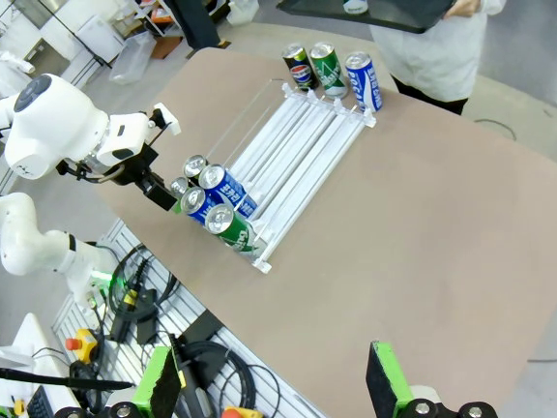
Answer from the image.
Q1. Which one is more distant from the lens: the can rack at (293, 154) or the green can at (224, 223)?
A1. the can rack

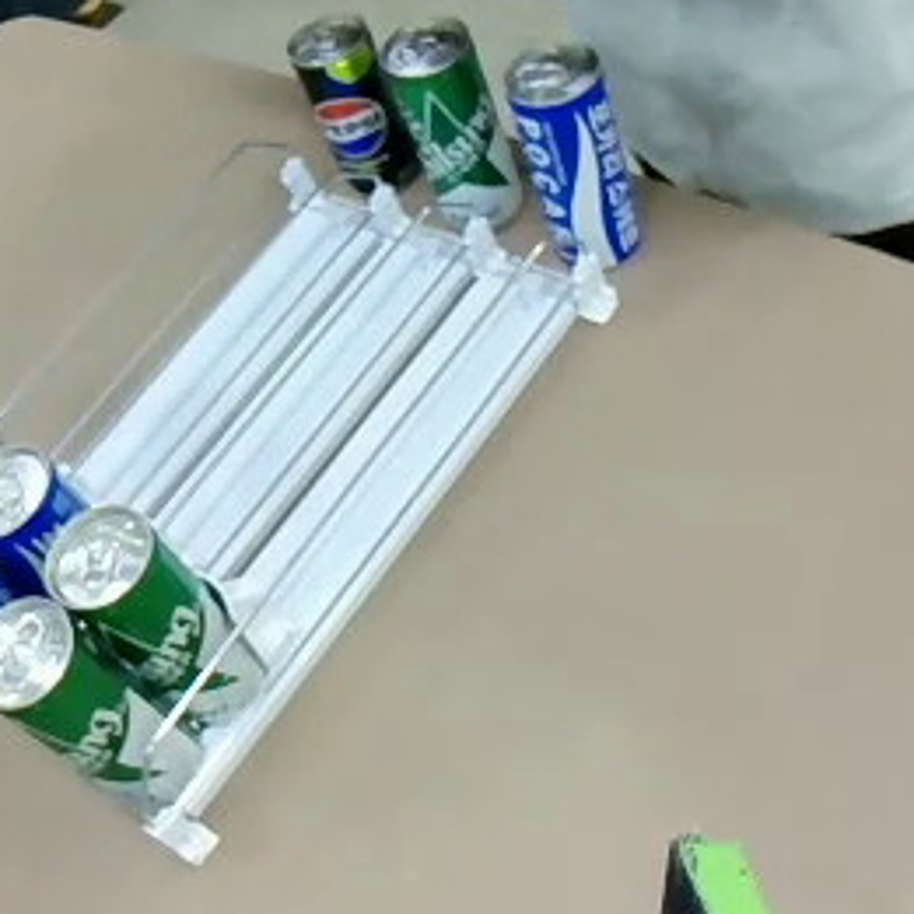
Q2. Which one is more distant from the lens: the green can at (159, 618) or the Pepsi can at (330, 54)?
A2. the Pepsi can

